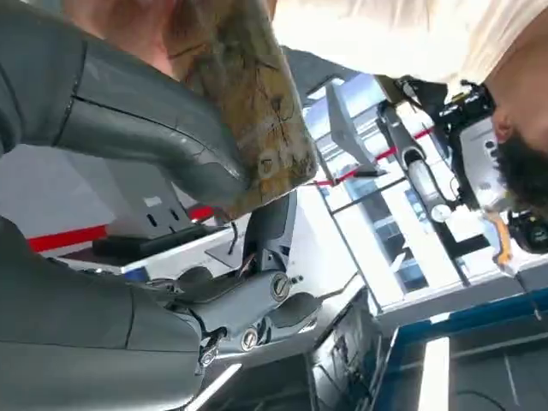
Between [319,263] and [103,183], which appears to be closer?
[103,183]

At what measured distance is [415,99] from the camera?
5.790 ft

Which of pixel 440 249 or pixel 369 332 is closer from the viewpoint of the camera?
pixel 369 332

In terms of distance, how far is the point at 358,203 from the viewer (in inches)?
203.10

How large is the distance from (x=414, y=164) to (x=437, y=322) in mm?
2457

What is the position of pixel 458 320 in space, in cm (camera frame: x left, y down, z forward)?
(-167.5, 105.6, 351.7)

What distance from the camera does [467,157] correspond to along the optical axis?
1600 millimetres

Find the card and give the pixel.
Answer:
[247, 93]

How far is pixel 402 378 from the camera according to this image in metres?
3.227

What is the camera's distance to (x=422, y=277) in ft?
15.831

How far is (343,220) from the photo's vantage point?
5.222m

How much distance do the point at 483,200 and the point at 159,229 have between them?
1.315 meters

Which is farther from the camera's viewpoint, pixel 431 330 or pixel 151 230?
pixel 431 330

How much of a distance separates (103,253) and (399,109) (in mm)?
1468

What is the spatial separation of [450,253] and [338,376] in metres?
2.737

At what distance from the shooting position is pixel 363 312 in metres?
3.290

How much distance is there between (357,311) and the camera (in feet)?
10.268

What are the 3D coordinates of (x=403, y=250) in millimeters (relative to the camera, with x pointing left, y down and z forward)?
(-1645, 579, 4897)
